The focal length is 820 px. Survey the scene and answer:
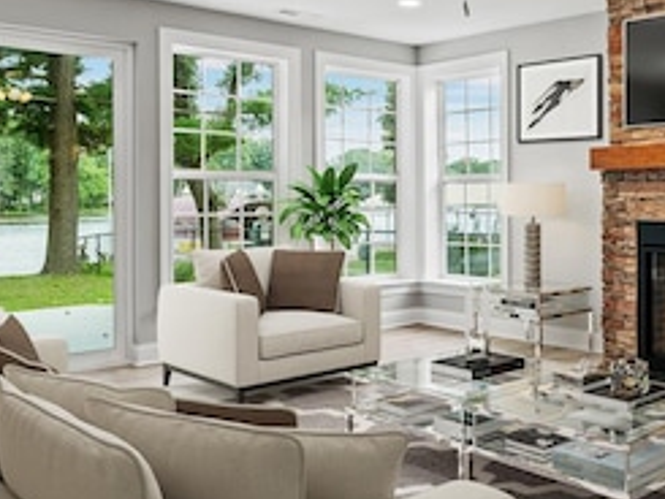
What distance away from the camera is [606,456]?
2801 mm

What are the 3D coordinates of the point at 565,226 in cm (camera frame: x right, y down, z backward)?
(181, -18, -607)

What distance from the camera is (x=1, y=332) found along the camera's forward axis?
2904mm

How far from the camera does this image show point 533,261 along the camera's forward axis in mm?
5921

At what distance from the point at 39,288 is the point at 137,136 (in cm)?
116

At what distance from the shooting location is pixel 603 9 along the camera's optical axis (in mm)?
5605

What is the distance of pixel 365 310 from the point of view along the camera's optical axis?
5078 mm

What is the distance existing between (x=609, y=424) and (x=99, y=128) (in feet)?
13.5

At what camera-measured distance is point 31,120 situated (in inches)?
220

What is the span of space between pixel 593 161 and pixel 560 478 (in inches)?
116

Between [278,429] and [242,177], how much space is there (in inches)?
196

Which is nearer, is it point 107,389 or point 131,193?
point 107,389

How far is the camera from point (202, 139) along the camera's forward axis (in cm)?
620

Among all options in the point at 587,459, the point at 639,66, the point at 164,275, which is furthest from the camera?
the point at 164,275

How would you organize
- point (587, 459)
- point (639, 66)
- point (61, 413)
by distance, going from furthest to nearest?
point (639, 66) → point (587, 459) → point (61, 413)

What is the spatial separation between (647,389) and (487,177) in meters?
3.84

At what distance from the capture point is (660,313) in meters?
5.00

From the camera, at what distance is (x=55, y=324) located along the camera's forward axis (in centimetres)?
574

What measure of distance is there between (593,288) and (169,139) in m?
3.22

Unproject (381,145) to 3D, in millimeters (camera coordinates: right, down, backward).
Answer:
(468, -928, -7229)

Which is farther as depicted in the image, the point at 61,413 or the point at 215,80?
the point at 215,80

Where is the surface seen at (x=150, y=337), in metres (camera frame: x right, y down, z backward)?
(-1.19, 0.60, -5.91)

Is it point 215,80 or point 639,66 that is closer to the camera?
point 639,66
